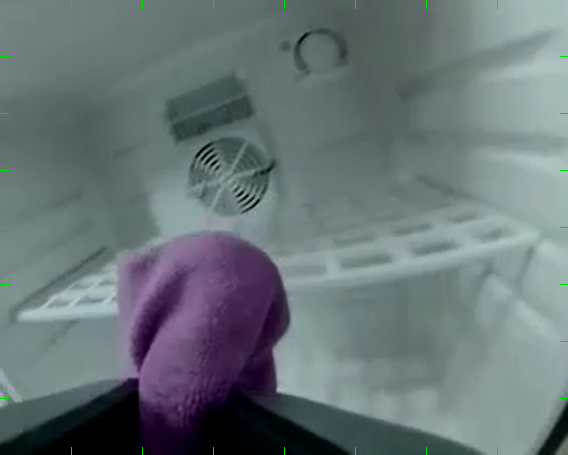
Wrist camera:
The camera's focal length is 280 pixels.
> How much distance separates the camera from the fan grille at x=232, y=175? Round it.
0.28 metres
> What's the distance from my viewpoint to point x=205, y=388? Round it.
0.08 metres
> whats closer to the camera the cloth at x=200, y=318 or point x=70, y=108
the cloth at x=200, y=318
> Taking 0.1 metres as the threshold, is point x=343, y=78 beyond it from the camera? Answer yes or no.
yes
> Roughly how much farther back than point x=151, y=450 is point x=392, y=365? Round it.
0.27 metres
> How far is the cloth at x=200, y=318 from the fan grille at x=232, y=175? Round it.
0.21 metres
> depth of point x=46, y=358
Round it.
0.18 metres
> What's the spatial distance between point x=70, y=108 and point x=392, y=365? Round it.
0.48 metres
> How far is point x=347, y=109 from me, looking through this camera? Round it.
0.26 metres
